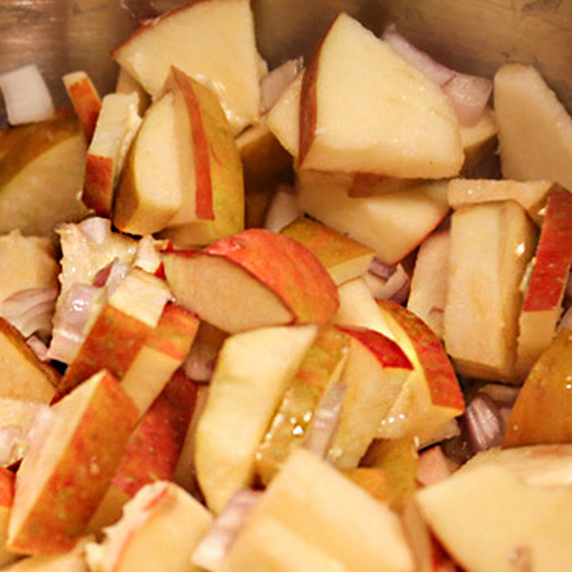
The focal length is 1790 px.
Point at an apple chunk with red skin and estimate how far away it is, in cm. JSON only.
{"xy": [252, 281], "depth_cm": 30.4}
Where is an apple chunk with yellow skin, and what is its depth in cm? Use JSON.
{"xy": [546, 544], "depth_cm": 27.4}
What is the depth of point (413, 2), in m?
0.343
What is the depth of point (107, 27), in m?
0.363
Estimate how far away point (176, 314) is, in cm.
31.0
